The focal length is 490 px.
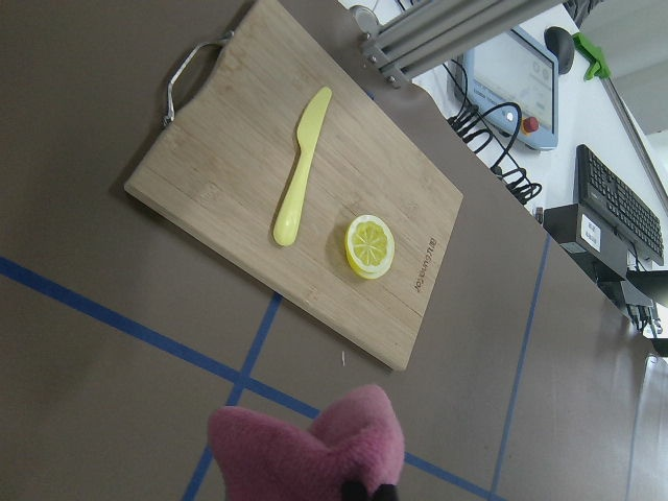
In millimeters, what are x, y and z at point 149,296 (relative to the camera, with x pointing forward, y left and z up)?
(370, 141, -33)

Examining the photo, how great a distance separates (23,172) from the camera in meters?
0.33

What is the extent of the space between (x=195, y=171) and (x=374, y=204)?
0.20m

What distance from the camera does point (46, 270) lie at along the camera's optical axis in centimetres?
33.0

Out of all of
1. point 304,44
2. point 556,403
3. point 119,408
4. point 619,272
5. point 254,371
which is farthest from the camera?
point 619,272

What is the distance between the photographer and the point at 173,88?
1.302 feet

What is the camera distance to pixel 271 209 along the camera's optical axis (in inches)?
16.84

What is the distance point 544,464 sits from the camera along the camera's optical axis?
2.240 feet

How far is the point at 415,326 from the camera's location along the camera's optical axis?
1.731 feet

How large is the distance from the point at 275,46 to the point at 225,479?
37.9 centimetres

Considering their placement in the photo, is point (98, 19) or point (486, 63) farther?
point (486, 63)

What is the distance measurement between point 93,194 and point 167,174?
0.178 ft

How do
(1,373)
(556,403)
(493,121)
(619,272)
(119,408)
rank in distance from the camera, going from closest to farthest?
(1,373), (119,408), (556,403), (493,121), (619,272)

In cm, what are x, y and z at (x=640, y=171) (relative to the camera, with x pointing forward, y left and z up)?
(132.2, -83.5, 22.3)

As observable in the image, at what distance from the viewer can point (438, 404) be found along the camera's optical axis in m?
0.56

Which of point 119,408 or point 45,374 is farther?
point 119,408

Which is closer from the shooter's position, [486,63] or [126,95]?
[126,95]

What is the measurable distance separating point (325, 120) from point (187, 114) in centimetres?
14.2

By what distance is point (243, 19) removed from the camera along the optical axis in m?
0.43

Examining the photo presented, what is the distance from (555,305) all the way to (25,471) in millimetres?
699

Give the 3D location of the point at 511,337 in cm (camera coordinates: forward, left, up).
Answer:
(66.7, -24.4, -11.6)

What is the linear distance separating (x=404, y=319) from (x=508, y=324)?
222mm

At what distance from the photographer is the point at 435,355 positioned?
1.856 feet
